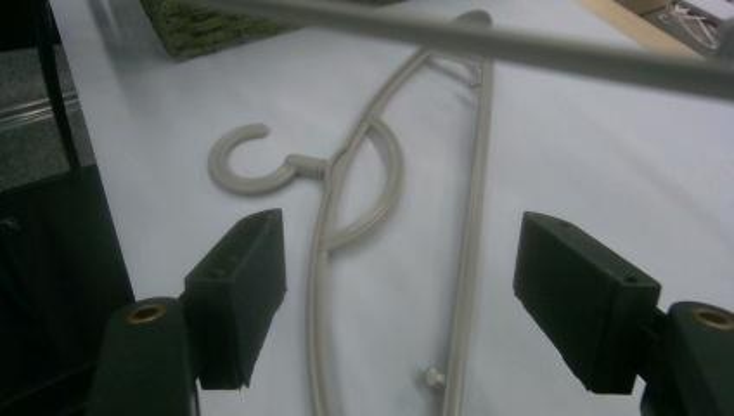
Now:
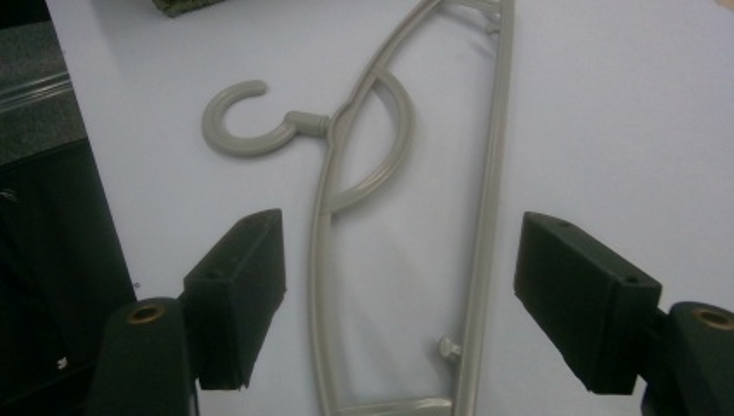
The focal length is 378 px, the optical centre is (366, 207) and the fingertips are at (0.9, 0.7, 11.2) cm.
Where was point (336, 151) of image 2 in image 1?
[333, 192]
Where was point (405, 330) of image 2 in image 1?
[395, 360]
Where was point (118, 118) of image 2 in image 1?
[128, 155]
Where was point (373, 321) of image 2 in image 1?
[365, 352]
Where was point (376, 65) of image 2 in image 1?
[370, 112]
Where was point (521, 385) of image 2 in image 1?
[500, 411]
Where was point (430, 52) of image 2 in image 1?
[418, 102]
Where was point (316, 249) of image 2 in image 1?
[313, 284]
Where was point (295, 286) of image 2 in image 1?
[294, 318]
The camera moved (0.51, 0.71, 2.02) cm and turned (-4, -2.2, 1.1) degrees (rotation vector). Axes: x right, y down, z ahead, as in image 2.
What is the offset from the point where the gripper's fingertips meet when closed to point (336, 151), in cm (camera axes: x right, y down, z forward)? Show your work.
Same point in image 1: (333, 192)
Lens distortion: small
With the camera's turn undone = (333, 192) rotated by (4, 2.2, -1.1) degrees = (347, 166)
Parallax in y = 166 - 151 = 15 px
Pixels from centre = 166 - 207 = -41 px
Depth = (focal length * move down - pixels from centre * move ahead) / parallax = (378 * 0.71 - (-41) * 2.02) / 15 = (268.38 - (-82.82)) / 15 = 351.2 / 15 = 23.4 cm
Right of the camera = (x - centre x) * depth / focal length = (336 - 366) * 23.4 / 378 = -1.9 cm
Down from the camera = (y - centre y) * depth / focal length = (151 - 207) * 23.4 / 378 = -3.5 cm
From the fingertips = (right, down, depth) - fingertips = (-1.9, -3.5, 23.4) - (0.9, 0.7, 11.2) = (-2.8, -4.2, 12.2) cm
If I closed now, would that point be between the fingertips? no
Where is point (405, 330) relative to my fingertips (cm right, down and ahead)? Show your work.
Same point in image 1: (395, 360)
Lens distortion: small
With the camera's turn undone = (395, 360) rotated by (4, 2.2, -1.1) degrees = (411, 330)
Parallax in x = 411 - 405 = 6 px, too small to triangulate
Depth: about 18.4 cm
Right of the camera = (x - centre x) * depth / focal length = (405 - 366) * 18.4 / 378 = 1.9 cm
Down from the camera = (y - centre y) * depth / focal length = (330 - 207) * 18.4 / 378 = 6.0 cm
From the fingertips = (right, down, depth) - fingertips = (1.9, 6.0, 18.4) - (0.9, 0.7, 11.2) = (1.0, 5.3, 7.2) cm
If I closed now, would that point be between the fingertips? no
